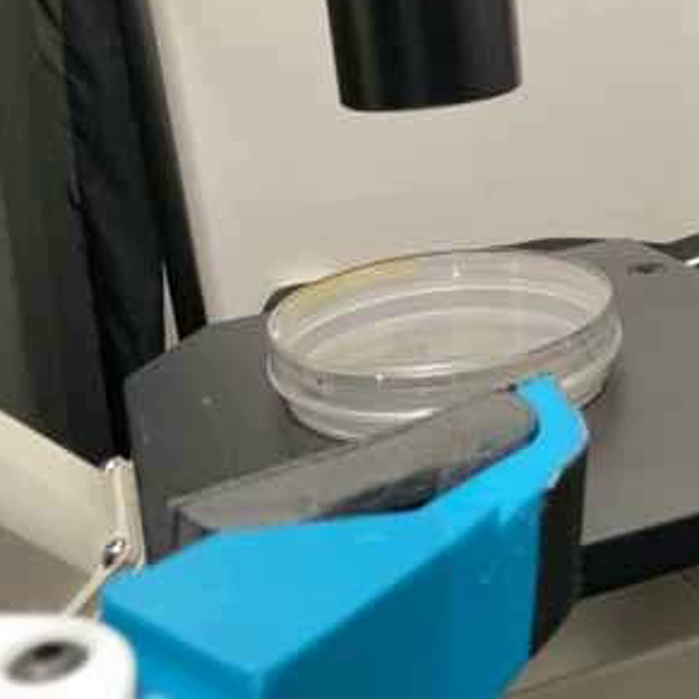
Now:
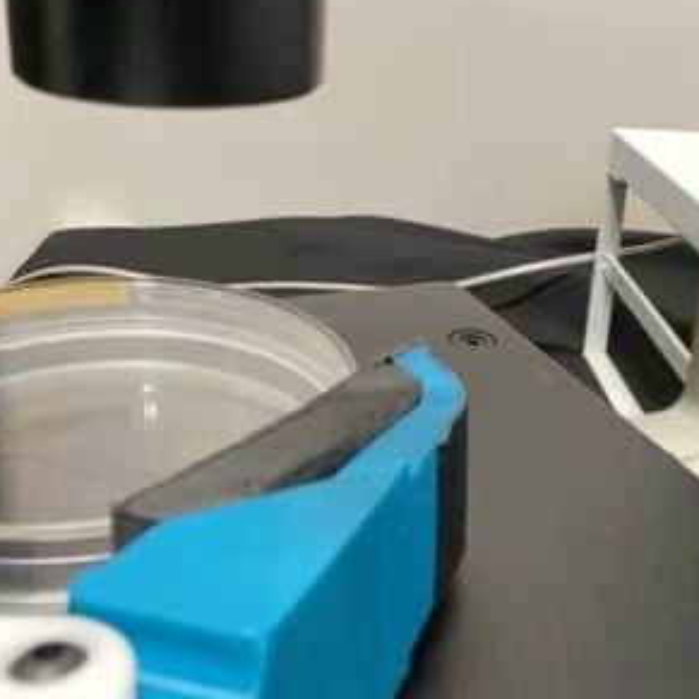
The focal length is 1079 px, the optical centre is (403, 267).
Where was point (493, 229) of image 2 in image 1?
[668, 238]
